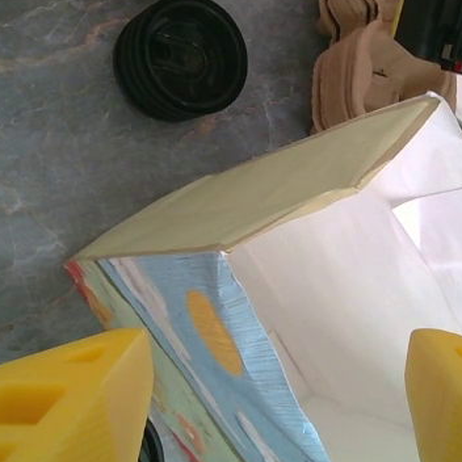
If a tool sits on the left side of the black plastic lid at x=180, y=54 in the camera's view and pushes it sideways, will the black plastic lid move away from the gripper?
No
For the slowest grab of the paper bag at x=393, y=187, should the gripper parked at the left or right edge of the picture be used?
Left
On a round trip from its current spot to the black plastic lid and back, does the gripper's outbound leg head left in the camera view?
Yes
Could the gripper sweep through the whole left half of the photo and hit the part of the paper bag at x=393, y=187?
No
